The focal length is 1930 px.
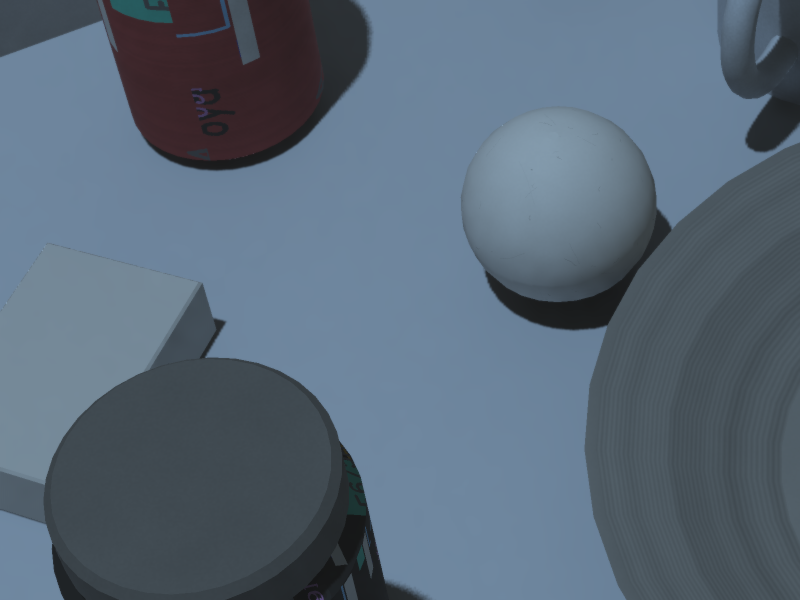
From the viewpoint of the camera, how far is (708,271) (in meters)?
0.554

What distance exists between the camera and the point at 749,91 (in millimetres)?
578

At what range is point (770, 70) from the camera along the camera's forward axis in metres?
0.590

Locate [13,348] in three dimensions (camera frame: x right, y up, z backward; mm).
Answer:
(-111, -14, -557)

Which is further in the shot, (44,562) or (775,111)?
(775,111)

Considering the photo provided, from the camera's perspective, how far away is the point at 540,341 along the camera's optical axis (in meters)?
0.567

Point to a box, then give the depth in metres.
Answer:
[81, 352], 0.553 metres

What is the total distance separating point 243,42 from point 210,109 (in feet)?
0.090

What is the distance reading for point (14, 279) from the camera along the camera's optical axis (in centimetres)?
60.7

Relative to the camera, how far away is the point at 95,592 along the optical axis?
0.395 meters

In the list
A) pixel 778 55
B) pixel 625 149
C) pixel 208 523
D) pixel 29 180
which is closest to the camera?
pixel 208 523

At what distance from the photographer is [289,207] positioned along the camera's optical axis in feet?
2.012

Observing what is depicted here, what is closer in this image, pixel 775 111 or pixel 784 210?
pixel 784 210

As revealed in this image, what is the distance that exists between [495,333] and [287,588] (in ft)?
0.618

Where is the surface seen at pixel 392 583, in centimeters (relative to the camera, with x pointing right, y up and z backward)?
(-0.2, -7.6, -51.9)

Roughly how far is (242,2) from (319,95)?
0.064 metres

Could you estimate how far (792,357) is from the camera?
54.5 cm
